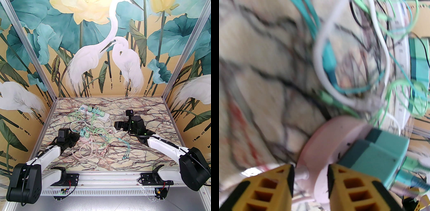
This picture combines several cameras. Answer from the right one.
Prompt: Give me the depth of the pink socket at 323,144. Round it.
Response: 11 cm

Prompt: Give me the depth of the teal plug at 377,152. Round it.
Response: 10 cm

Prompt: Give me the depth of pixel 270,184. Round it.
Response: 7 cm

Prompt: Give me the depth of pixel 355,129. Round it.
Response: 11 cm

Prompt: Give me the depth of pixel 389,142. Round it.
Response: 11 cm

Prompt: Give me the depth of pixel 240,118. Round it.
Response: 7 cm

